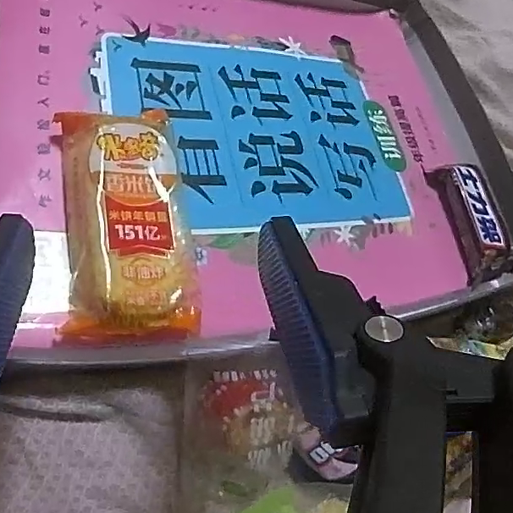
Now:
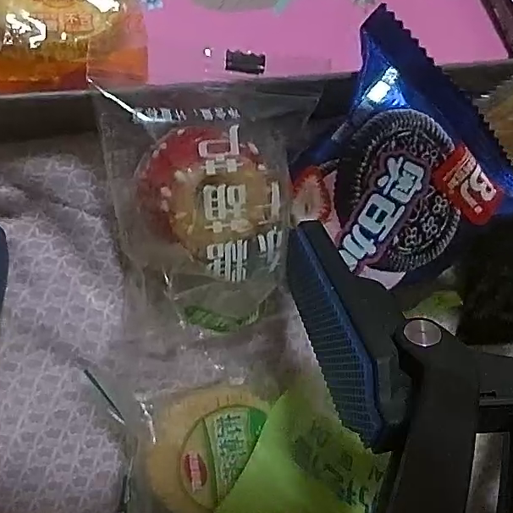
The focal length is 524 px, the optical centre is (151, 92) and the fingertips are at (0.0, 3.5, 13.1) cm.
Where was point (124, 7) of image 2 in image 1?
[188, 285]
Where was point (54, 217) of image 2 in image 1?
[131, 424]
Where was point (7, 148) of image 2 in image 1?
[103, 380]
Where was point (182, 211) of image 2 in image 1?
[234, 431]
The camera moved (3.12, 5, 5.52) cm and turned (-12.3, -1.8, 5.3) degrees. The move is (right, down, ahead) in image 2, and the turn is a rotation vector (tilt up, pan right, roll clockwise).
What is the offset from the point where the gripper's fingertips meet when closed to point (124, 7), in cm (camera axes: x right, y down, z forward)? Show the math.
Same point in image 1: (188, 285)
Lens distortion: small
Corrected for the turn = (188, 285) rotated by (12.3, 1.8, -5.3) degrees = (214, 161)
Parallax in y = 161 - 7 = 154 px
Pixels from centre = 161 - 92 = 69 px
Depth = (focal length * move down - pixels from centre * move ahead) / parallax = (524 * 5 - 69 * 5.52) / 154 = (2620 - 380.88) / 154 = 2239.12 / 154 = 14.5 cm
Right of the camera = (x - centre x) * depth / focal length = (124 - 151) * 14.5 / 524 = -0.7 cm
Down from the camera = (y - centre y) * depth / focal length = (7 - 92) * 14.5 / 524 = -2.4 cm
Offset = (right, down, depth) - fingertips = (-0.7, -2.4, 14.5) - (0.0, 3.5, 13.1) = (-0.7, -5.9, 1.4) cm
Would closing now pinch that exact spot? no
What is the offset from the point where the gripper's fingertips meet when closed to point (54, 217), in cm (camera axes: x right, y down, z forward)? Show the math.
Same point in image 1: (131, 424)
Lens distortion: large, but it mostly cancels out here
Corrected for the turn = (131, 424) rotated by (12.3, 1.8, -5.3) degrees = (171, 283)
Parallax in x = 171 - 54 = 117 px
Pixels from centre = 171 - 151 = 20 px
Depth = (focal length * move right - pixels from centre * move ahead) / parallax = (524 * 3.12 - 20 * 5.52) / 117 = (1634.88 - 110.4) / 117 = 1524.48 / 117 = 13.0 cm
Right of the camera = (x - centre x) * depth / focal length = (54 - 151) * 13.0 / 524 = -2.4 cm
Down from the camera = (y - centre y) * depth / focal length = (217 - 92) * 13.0 / 524 = 3.1 cm
Offset = (right, down, depth) - fingertips = (-2.4, 3.1, 13.0) - (0.0, 3.5, 13.1) = (-2.4, -0.4, -0.1) cm
Would closing now pinch that exact spot? maybe
